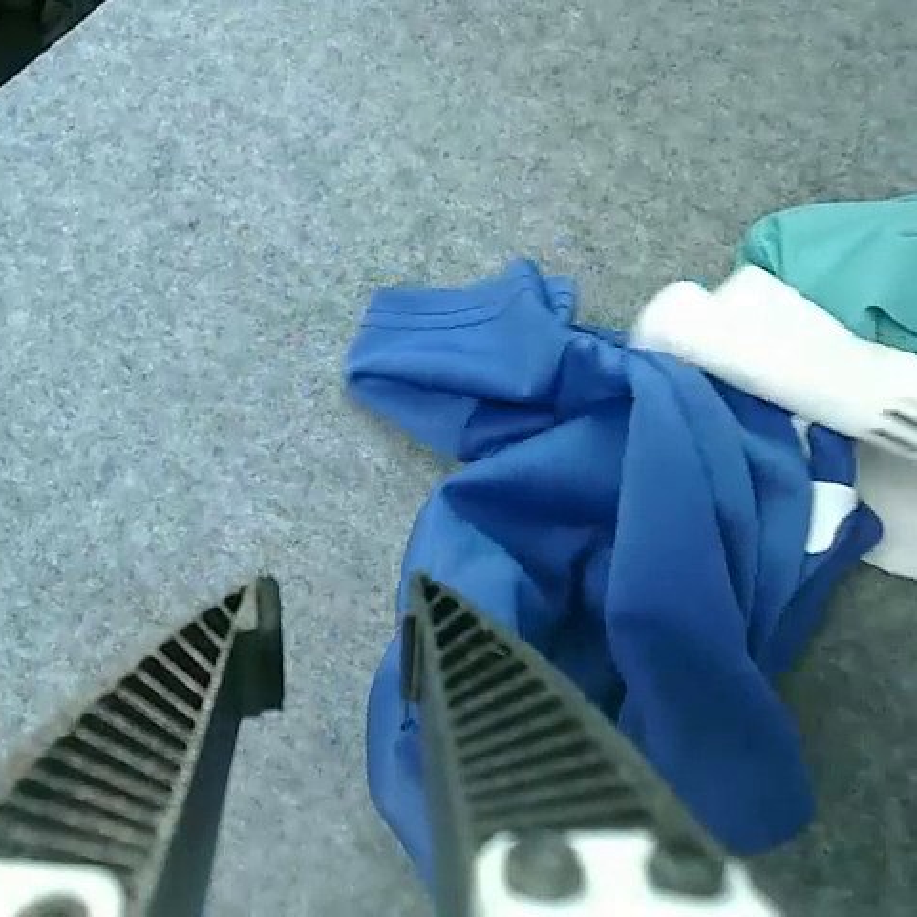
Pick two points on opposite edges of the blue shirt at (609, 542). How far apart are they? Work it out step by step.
Actual span ≈ 17.6 cm
Endpoints: (349, 393), (798, 651)
Apparent span = √((798 - 349)² + (651 - 393)²) = 518 px
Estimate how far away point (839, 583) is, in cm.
28.9
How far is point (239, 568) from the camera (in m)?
0.32
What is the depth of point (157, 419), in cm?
34.4
